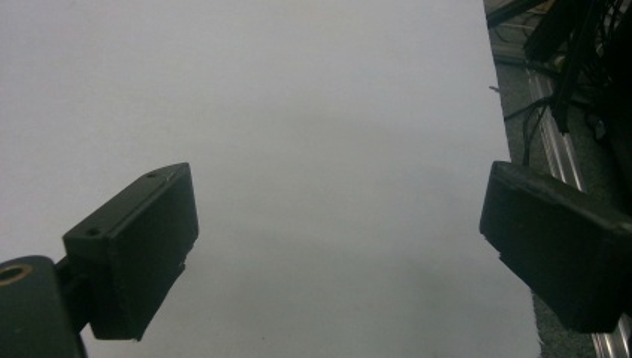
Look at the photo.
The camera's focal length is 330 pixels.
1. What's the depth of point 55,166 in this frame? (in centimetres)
About 13.3 centimetres.
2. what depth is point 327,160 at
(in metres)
About 0.144 metres.
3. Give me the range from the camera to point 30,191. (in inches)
About 5.0 inches.
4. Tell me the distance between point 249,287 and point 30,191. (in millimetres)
About 96 millimetres.
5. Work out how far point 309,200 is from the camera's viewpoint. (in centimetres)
About 13.4 centimetres.
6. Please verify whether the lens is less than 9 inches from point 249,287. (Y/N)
Y.
